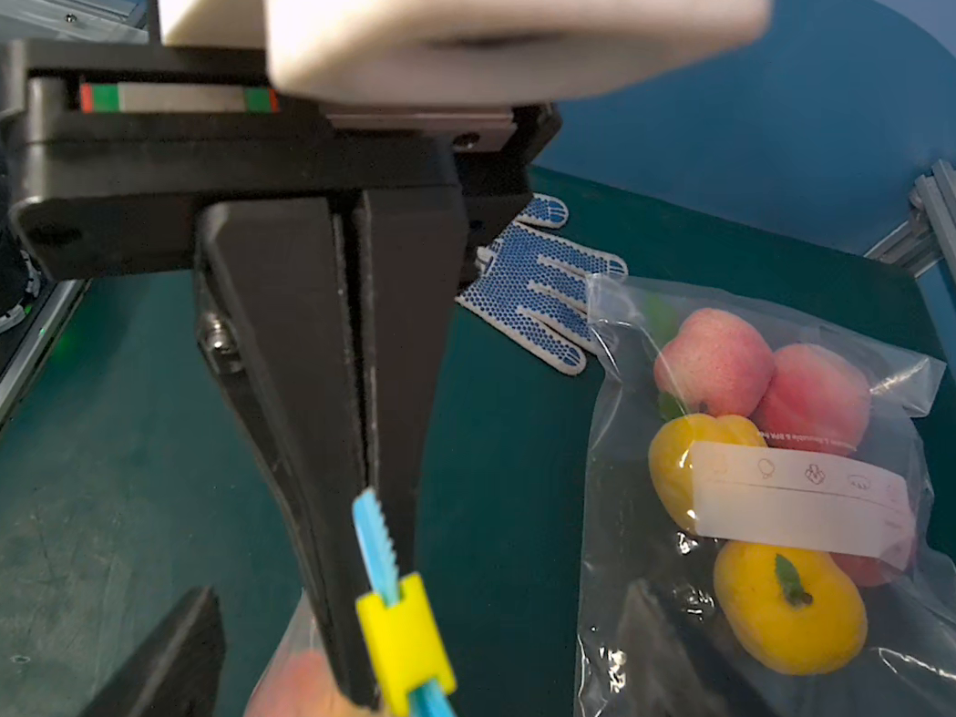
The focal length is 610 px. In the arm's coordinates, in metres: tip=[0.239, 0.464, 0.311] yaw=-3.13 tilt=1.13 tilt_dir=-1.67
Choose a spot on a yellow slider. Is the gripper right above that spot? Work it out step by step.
Yellow slider: at (404, 644)
Going straight down, the gripper lands at: (416, 634)
Gap right in the image ≈ -0.003 m
Gap up in the image ≈ -0.002 m
Image right, in the arm's axes = (cos(yaw), sin(yaw)) = (cos(-3.13), sin(-3.13)) = (-1.000, -0.012)
Image up, in the arm's axes = (-sin(yaw), cos(yaw)) = (0.012, -1.000)
Move = gap right · image right + gap up · image up = -0.003 · (-1.000, -0.012) + (-0.002) · (0.012, -1.000) = (0.003, 0.002) m
Goal = tip + move = (0.239, 0.464) + (0.003, 0.002) = (0.242, 0.466) m
Length of the move = √(0.003² + 0.002²) = 0.004 m
Lined up (within 0.02 m)? 0.004 < 0.02, so yes
